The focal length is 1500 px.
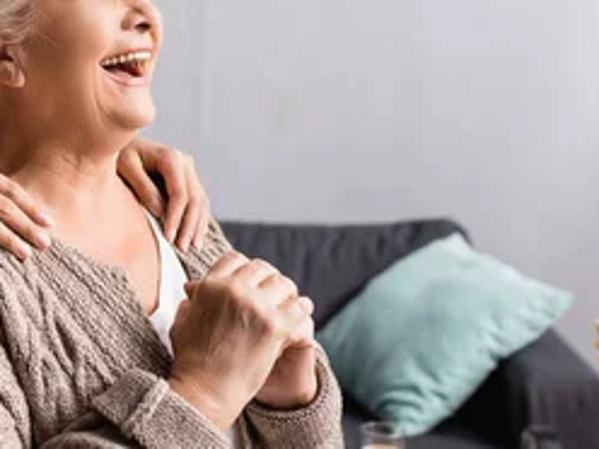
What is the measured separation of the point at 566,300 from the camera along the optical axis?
10.6 ft

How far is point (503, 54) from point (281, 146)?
63 centimetres

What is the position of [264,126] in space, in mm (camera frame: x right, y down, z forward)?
(-94, -263, 4038)

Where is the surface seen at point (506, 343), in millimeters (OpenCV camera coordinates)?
(427, 249, 3188)

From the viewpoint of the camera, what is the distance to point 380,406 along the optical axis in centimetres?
323

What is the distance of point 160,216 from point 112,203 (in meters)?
0.08

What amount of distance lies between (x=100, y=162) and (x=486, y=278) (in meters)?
2.06

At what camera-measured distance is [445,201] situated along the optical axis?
3.98 meters

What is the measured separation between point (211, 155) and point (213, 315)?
2.89 metres

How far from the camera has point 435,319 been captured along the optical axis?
3.26m

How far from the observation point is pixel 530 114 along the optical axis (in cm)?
387

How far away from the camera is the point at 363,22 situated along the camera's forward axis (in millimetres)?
3898

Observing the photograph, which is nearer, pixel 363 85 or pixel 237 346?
pixel 237 346

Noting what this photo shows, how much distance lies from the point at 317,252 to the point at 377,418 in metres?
0.49

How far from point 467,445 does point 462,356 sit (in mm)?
185

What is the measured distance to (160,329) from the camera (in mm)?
1337

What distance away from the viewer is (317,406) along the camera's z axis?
134 cm

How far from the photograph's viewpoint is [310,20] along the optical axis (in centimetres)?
393

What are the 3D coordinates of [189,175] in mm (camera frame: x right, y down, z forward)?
(-110, -50, 1495)

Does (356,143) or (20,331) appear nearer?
(20,331)

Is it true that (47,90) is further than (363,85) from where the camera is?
No
